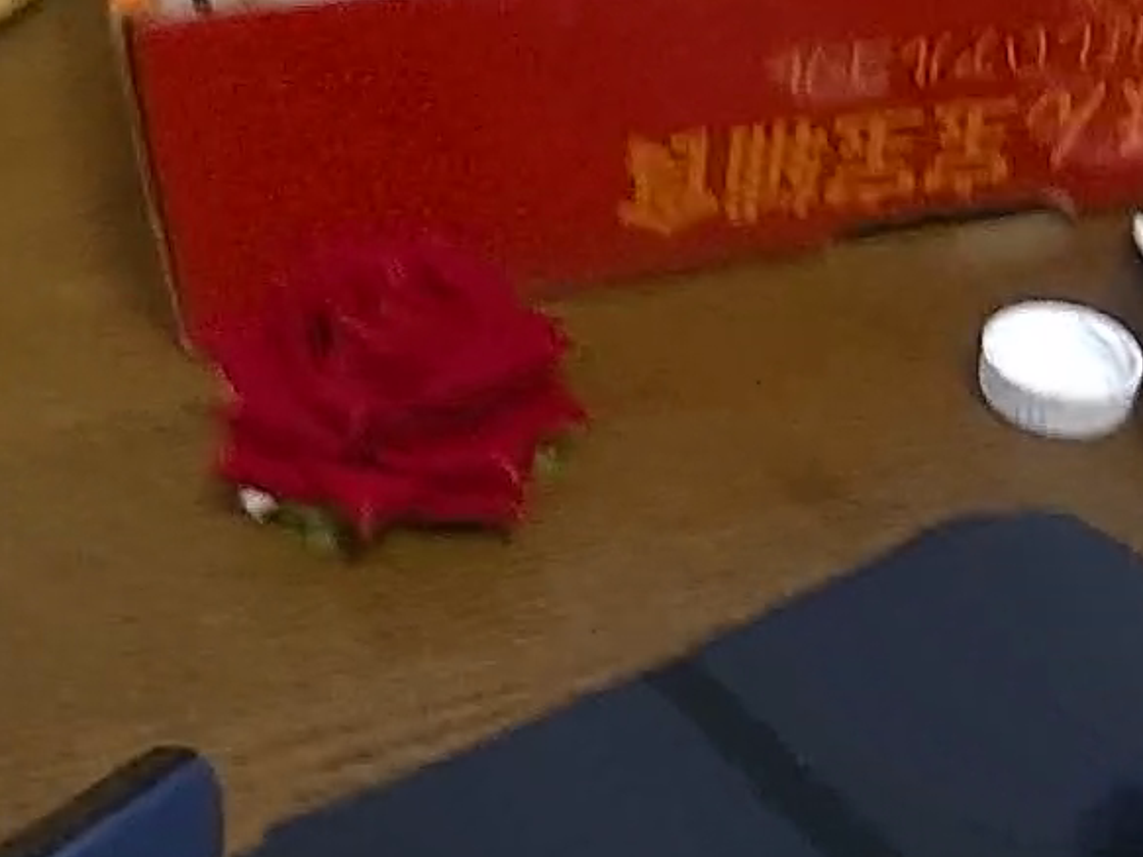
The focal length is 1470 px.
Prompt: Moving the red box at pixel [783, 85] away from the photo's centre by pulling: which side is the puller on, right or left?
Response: right

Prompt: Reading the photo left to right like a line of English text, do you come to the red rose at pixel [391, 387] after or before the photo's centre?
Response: before

